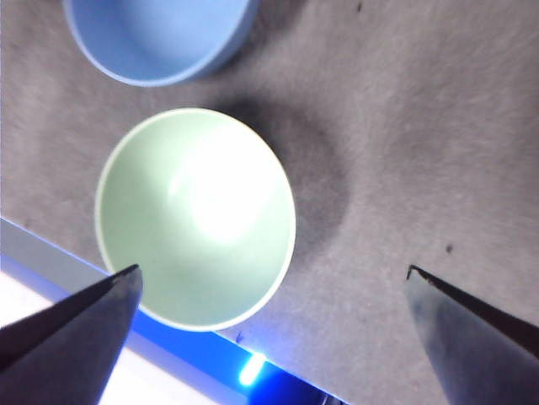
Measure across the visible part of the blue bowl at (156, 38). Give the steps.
Physical size ~ 11.1 cm
Opposite edges: (76, 43), (242, 43)
Size in pixels = 242 - 76 = 166 px
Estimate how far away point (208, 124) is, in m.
0.247
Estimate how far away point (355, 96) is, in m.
0.252
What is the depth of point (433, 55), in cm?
23.6
